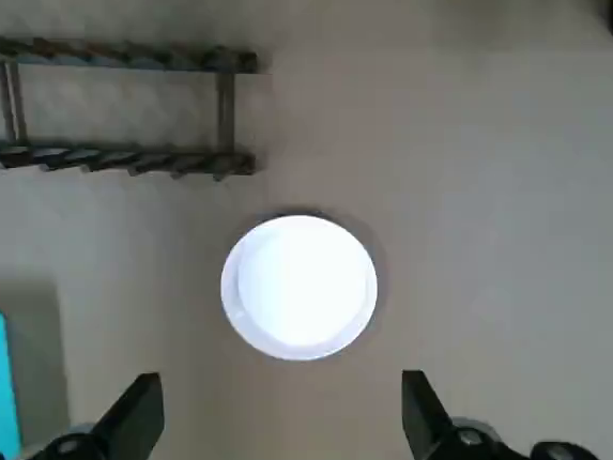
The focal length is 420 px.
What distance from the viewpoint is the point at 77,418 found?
564mm

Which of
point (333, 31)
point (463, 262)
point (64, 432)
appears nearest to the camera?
point (333, 31)

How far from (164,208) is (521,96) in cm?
41.8

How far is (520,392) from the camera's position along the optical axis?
1.790 feet

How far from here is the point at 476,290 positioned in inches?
19.96

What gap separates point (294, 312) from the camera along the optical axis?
0.52 m

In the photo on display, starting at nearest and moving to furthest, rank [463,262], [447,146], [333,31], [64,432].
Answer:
1. [333,31]
2. [447,146]
3. [463,262]
4. [64,432]

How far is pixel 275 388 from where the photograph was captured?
0.55m

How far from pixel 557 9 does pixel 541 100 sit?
8.9 centimetres

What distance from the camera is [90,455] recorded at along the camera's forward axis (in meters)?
0.10

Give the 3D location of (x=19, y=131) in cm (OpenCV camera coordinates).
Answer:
(-32.1, -11.1, 46.1)

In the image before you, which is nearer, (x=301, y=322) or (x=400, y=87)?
(x=400, y=87)

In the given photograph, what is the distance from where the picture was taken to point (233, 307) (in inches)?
20.07

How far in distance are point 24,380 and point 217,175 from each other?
39.2 cm

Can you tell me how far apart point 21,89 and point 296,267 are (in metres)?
0.36

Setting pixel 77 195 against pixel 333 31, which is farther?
pixel 77 195

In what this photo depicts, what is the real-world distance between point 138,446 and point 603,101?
534mm

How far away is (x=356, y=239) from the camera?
491 mm

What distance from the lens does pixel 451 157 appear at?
1.522 feet

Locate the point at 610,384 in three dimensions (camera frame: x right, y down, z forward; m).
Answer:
(0.401, 0.204, 0.541)

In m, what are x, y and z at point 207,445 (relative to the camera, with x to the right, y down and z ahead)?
(-0.138, 0.300, 0.573)

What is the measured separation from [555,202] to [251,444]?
0.50m

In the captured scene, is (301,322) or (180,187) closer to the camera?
(180,187)
